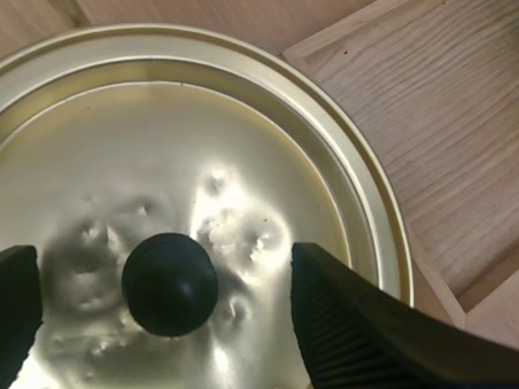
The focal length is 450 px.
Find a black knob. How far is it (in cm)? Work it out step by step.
Position in the image: (168, 282)
Edge pixels: (169, 233), (169, 336)
Size in pixels = 336 − 233 = 103 px
Physical size ≈ 2.6 cm
Depth = focal length × physical size ÷ size in pixels = 450 × 2.6 ÷ 103 = 11.4 cm
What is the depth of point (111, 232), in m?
0.137
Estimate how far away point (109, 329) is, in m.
0.130
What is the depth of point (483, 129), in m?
0.251
